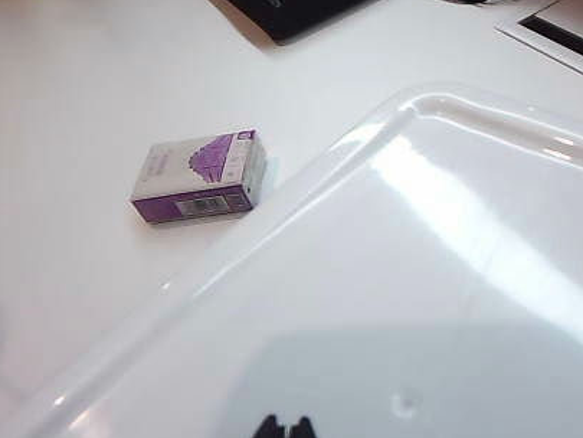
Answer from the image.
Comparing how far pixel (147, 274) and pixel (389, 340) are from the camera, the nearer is pixel (389, 340).
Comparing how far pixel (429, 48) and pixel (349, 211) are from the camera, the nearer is pixel (349, 211).
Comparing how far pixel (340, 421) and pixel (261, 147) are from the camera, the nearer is pixel (340, 421).
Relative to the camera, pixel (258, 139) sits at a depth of 440 mm.
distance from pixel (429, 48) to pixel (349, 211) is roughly 176 mm
